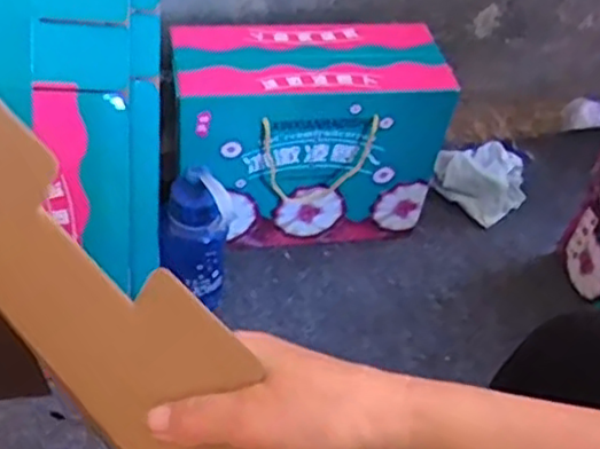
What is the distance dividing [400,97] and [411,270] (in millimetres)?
282

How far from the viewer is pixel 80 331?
0.381 meters

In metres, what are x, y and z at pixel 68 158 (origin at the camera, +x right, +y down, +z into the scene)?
(-0.243, -0.069, 0.800)

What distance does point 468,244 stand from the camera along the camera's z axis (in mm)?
1146

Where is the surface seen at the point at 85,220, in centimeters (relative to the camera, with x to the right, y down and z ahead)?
(-23.1, -0.4, 82.4)

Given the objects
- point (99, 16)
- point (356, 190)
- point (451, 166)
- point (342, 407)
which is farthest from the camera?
point (451, 166)

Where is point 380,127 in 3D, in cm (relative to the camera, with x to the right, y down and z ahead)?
(9.9, -12.0, 95.3)

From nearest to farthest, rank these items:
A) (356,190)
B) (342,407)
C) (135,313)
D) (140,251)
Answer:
(342,407), (135,313), (140,251), (356,190)

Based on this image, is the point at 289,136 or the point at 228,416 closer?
the point at 228,416

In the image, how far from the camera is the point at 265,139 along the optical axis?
0.928 m

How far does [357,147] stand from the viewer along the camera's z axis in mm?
977

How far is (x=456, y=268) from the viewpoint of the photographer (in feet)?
3.646

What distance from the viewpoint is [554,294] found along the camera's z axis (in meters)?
1.118

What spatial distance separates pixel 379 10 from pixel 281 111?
0.307m

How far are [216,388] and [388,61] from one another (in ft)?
2.268

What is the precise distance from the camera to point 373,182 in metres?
1.030

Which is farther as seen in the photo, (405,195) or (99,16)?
(405,195)

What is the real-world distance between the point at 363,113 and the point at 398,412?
64.5cm

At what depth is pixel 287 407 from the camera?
1.062 feet

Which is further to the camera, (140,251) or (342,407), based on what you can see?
(140,251)

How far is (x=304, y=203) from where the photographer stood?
3.397ft

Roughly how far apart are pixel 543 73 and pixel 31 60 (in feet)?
2.964

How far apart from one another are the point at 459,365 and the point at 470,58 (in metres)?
0.533
